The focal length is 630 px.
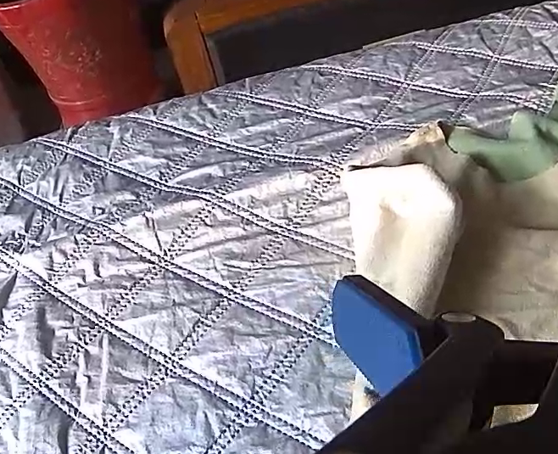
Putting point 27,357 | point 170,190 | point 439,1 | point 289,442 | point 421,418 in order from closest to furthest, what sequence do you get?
point 421,418 → point 289,442 → point 27,357 → point 170,190 → point 439,1

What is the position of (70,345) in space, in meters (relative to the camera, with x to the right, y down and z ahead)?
(-0.106, 0.064, 0.316)

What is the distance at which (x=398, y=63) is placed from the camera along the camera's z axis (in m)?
0.43

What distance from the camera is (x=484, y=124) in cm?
37.1

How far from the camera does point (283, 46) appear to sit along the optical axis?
859 millimetres

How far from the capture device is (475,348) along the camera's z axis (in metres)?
0.10

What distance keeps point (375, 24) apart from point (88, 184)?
1.937 ft

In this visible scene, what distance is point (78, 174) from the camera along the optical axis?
16.30 inches

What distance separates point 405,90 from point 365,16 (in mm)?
490

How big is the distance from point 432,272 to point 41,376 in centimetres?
19.7

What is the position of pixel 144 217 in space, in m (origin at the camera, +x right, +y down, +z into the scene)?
(-0.078, -0.005, 0.365)

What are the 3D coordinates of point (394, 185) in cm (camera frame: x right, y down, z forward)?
(6.0, -2.0, 32.5)

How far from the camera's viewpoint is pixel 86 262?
0.35 metres

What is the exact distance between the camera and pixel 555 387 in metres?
0.08

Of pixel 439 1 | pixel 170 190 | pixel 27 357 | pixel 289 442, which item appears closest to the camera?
pixel 289 442

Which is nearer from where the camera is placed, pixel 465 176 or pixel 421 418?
pixel 421 418

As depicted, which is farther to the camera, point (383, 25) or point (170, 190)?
point (383, 25)

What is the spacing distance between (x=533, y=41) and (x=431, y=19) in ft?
1.59

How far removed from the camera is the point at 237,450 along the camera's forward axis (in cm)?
26.3

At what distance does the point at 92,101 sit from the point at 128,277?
2.015 ft

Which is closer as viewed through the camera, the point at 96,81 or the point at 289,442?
the point at 289,442

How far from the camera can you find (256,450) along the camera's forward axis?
0.859ft

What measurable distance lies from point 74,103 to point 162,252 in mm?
628
